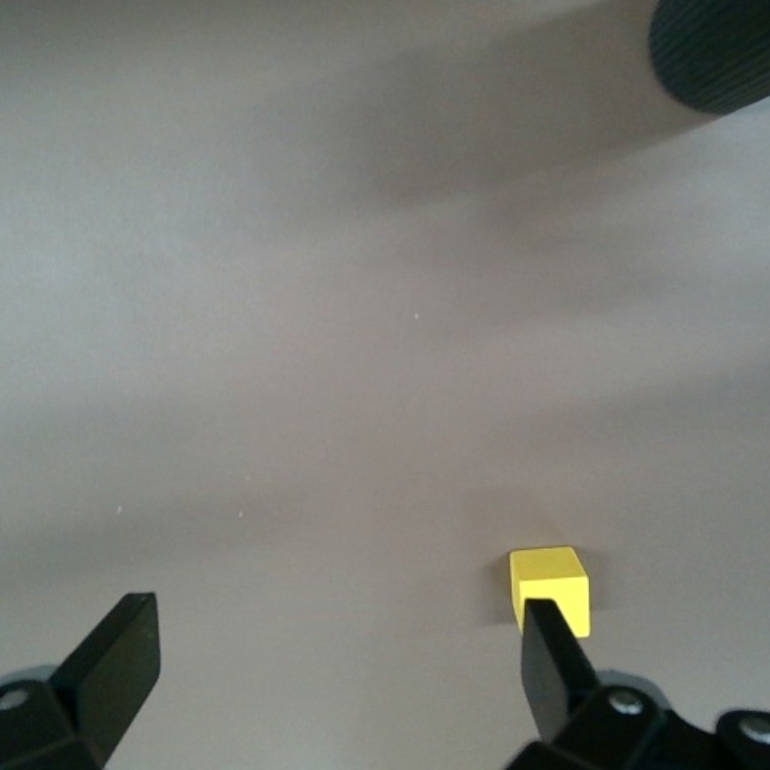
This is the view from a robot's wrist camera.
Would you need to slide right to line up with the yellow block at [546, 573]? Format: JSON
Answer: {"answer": true}
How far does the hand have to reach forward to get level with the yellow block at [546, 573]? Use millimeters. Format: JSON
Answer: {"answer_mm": 274}
